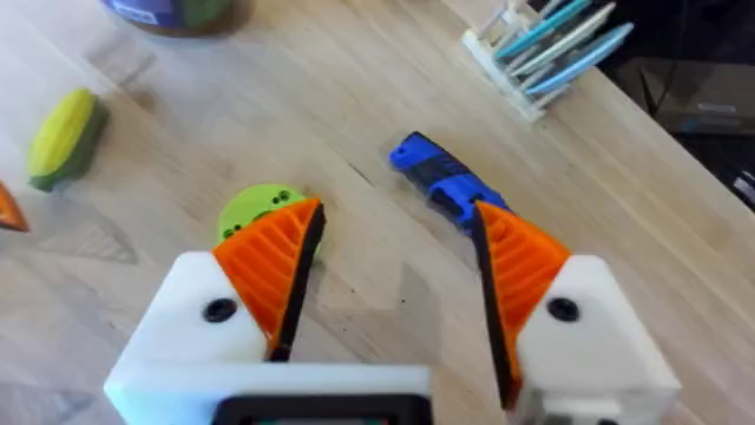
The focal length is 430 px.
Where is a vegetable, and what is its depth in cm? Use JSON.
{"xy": [61, 139], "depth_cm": 34.0}
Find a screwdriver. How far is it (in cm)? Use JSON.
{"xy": [439, 177], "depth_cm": 40.9}
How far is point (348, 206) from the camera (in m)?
0.418
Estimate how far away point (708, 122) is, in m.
1.696
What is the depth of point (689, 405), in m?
0.462
